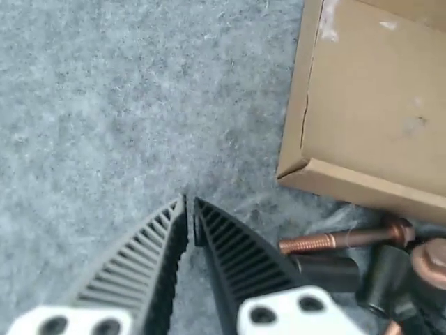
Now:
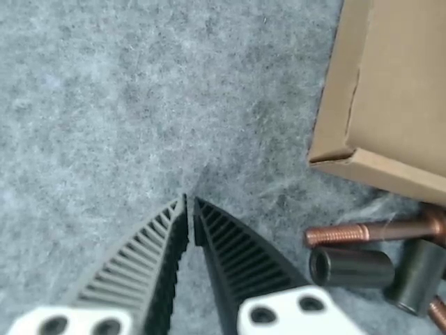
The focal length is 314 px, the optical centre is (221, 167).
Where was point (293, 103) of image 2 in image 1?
[260, 130]
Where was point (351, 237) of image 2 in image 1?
[319, 245]
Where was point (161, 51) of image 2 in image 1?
[144, 91]
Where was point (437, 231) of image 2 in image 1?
[396, 236]
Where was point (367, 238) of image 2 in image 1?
[334, 245]
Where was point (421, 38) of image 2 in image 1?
[367, 73]
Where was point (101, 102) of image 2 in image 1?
[91, 134]
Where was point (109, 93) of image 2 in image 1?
[98, 126]
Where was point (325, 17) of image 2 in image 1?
[284, 59]
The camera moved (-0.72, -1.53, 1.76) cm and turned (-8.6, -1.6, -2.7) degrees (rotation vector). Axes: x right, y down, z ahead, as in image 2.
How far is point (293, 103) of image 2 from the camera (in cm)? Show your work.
Same point in image 1: (260, 130)
Lens distortion: small
With the camera's turn undone = (260, 130) rotated by (8.6, 1.6, 2.7) degrees = (273, 83)
Parallax in x = 273 − 293 = -20 px
Pixels from centre = 273 − 221 = 52 px
Depth = (focal length × move right − pixels from centre × move ahead) / parallax = (314 × (-0.72) − 52 × 1.76) / (-20) = (-226.08 − 91.52) / (-20) = -317.6 / (-20) = 15.9 cm
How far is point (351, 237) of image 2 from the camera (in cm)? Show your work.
Same point in image 1: (319, 245)
Lens distortion: small
With the camera's turn undone = (319, 245) rotated by (8.6, 1.6, 2.7) degrees = (323, 201)
Parallax in y = 201 − 237 = -36 px
Pixels from centre = 201 − 167 = 34 px
Depth = (focal length × move down − pixels from centre × move ahead) / parallax = (314 × (-1.53) − 34 × 1.76) / (-36) = (-480.42 − 59.84) / (-36) = -540.26 / (-36) = 15.0 cm
